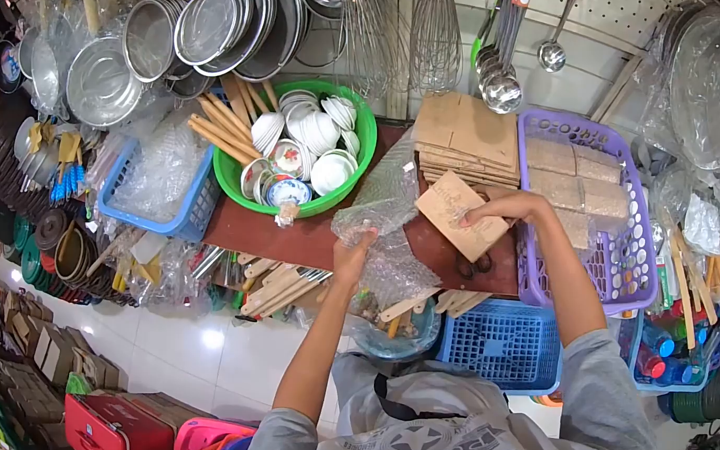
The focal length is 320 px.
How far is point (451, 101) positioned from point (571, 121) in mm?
331

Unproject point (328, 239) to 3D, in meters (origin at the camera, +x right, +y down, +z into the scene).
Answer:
(-0.068, 0.032, 0.690)

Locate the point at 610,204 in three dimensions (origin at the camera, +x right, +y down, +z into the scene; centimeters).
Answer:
(54.3, -3.1, 54.9)

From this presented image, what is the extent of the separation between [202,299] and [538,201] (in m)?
1.096

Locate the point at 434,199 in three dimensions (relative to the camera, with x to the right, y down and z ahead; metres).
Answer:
(0.118, -0.040, 0.499)

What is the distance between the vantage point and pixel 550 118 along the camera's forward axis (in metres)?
0.656

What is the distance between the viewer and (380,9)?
484 mm

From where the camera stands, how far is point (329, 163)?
2.027 feet

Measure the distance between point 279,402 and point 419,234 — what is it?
16.97 inches

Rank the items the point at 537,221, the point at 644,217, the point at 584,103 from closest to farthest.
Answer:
the point at 537,221 → the point at 644,217 → the point at 584,103

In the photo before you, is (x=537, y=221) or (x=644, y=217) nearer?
(x=537, y=221)

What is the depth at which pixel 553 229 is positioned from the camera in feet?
1.298

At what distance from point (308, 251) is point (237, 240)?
0.175 metres

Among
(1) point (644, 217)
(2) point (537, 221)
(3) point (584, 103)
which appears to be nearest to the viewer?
(2) point (537, 221)

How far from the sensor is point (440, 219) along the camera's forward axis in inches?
19.34

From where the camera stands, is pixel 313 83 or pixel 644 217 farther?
pixel 313 83

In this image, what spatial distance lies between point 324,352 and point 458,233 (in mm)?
269

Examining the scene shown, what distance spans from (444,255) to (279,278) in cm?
58.4

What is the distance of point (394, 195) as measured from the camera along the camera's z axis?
0.612 m

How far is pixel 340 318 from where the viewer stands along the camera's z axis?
497 mm

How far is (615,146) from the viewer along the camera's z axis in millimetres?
605

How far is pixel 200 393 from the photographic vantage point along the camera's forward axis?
130.4 cm
